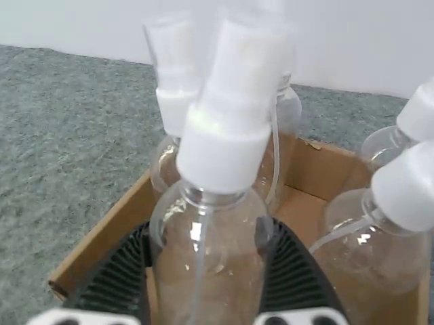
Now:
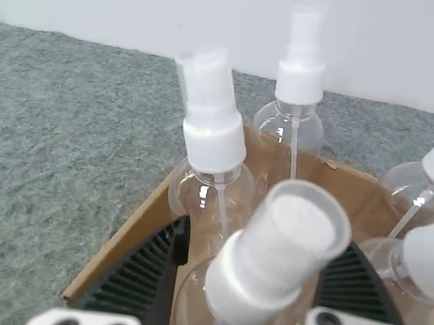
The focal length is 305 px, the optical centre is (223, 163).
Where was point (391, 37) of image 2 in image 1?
[368, 28]
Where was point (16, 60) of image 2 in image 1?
[5, 75]
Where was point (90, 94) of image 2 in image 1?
[78, 102]
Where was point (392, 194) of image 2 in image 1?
[372, 159]
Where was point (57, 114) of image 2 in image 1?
[46, 122]
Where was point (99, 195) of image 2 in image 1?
[88, 194]
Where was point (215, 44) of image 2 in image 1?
[199, 48]
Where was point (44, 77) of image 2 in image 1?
[33, 89]
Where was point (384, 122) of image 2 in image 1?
[370, 111]
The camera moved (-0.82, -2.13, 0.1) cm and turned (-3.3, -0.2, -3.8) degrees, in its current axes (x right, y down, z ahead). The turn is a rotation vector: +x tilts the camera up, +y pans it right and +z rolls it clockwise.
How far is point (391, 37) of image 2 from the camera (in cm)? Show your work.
In image 1: (368, 28)
Lens distortion: small
Corrected for the turn = (368, 28) rotated by (3.3, 0.2, 3.8) degrees = (383, 17)
Parallax in y = 17 - 37 = -20 px
Pixels from centre = 17 - 163 = -146 px
Depth = (focal length · move down - pixels from centre · move ahead) / parallax = (305 · (-2.13) - (-146) · 0.1) / (-20) = (-649.65 - (-14.6)) / (-20) = -635.05 / (-20) = 31.8 cm
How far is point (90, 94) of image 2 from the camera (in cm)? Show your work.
In image 1: (78, 102)
Lens distortion: small
Corrected for the turn = (78, 102) rotated by (3.3, 0.2, 3.8) degrees = (82, 74)
Parallax in y = 74 - 94 = -20 px
Pixels from centre = 74 - 163 = -89 px
Depth = (focal length · move down - pixels from centre · move ahead) / parallax = (305 · (-2.13) - (-89) · 0.1) / (-20) = (-649.65 - (-8.9)) / (-20) = -640.75 / (-20) = 32.0 cm
